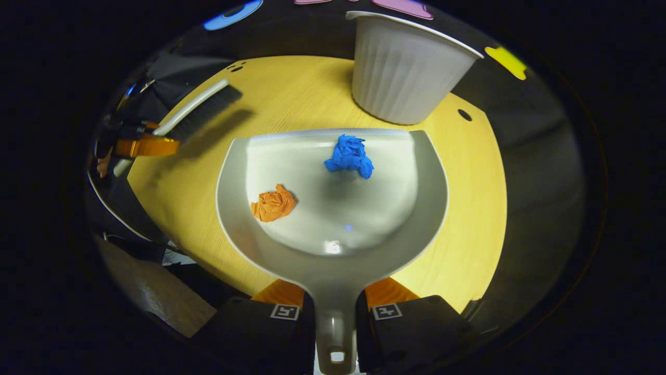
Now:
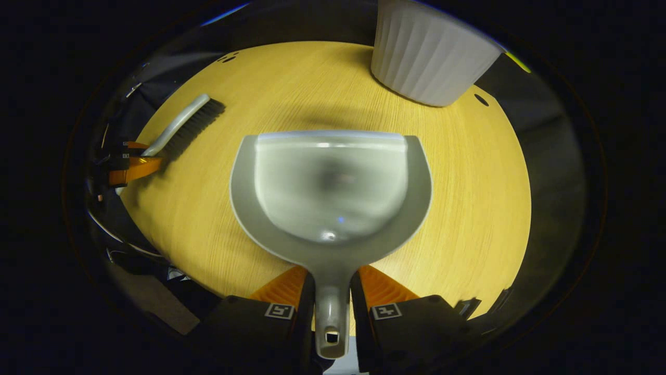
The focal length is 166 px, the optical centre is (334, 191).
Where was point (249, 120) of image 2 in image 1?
hidden
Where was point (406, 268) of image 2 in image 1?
hidden
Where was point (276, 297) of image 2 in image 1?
on the gripper
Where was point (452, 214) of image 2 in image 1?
hidden
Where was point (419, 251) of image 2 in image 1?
hidden
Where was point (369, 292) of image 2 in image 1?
on the gripper
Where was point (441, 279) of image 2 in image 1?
hidden
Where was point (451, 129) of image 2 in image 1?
hidden
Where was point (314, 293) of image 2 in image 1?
on the gripper
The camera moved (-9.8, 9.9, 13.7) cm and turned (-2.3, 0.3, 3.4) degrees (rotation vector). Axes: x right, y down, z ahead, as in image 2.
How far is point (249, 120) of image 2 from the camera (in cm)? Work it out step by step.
In image 1: hidden, so can't triangulate
Depth ~ 19.7 cm
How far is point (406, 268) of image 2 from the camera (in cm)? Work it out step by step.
In image 1: hidden, so can't triangulate
Depth ~ 15.6 cm
